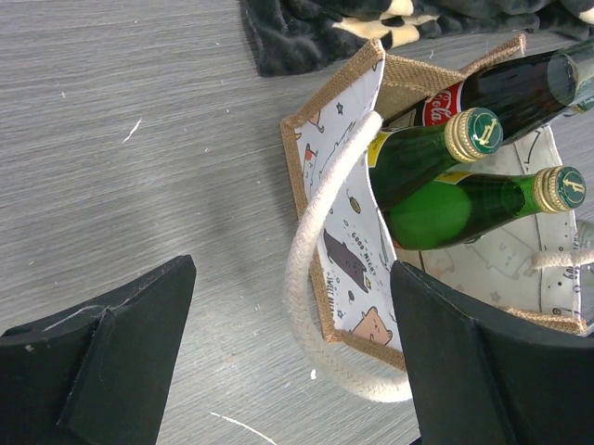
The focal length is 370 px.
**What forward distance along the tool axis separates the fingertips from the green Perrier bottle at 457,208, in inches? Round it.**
About 4 inches along the axis.

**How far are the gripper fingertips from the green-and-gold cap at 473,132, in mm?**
Around 119 millimetres, I'd say.

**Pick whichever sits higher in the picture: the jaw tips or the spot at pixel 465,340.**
The jaw tips are higher in the picture.

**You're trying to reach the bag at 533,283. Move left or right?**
Right, I think.

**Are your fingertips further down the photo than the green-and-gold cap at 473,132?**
Yes.

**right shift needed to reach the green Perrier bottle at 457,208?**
Yes.

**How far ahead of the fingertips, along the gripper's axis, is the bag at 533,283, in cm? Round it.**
6 centimetres along the approach axis.

